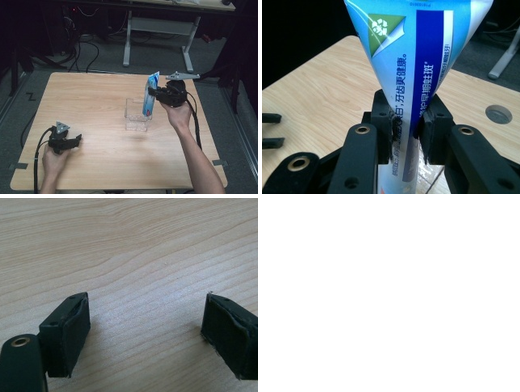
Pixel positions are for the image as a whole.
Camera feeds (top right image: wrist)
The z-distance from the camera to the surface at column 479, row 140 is 7 cm.
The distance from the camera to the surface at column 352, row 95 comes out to 44 cm.
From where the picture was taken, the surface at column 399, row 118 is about 8 cm away.
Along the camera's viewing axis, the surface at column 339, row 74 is 50 cm out.
